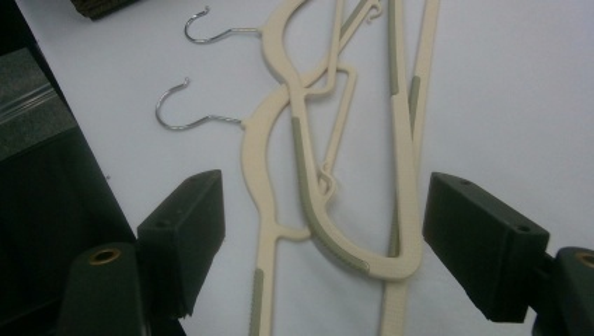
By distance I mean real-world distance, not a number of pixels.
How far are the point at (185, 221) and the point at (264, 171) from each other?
0.146 m
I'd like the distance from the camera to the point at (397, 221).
0.195 m
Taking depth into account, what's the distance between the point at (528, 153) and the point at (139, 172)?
0.279 m
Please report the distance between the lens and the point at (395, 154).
0.214 m
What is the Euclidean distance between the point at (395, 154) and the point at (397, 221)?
0.048 m
